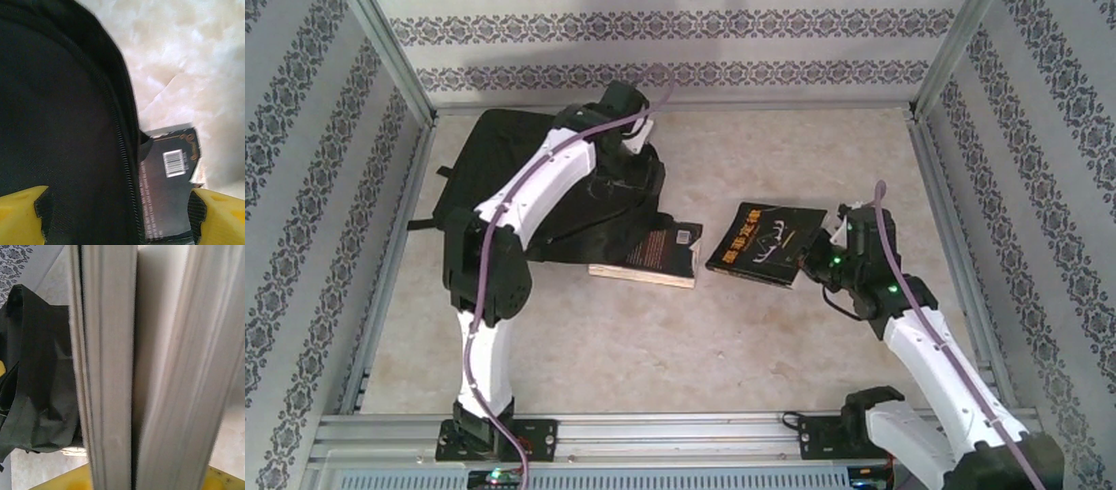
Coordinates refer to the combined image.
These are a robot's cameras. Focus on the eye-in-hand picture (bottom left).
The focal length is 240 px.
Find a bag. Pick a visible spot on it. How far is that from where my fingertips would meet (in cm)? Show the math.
Where the fingertips would meet: pixel (145, 465), depth ≈ 9.3 cm
Bag: pixel (29, 379), depth ≈ 32.8 cm
Ahead = object depth - fingertip depth = 32.8 - 9.3 = 23.5 cm
Right of the fingertips ≈ -15.9 cm
Down from the fingertips ≈ -2.9 cm
Total distance = √(ahead² + right² + down²) = √(23.5² + (-15.9)² + (-2.9)²) = 28.5 cm
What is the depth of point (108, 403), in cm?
5.2
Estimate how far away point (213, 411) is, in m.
0.053
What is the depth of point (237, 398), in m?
0.224
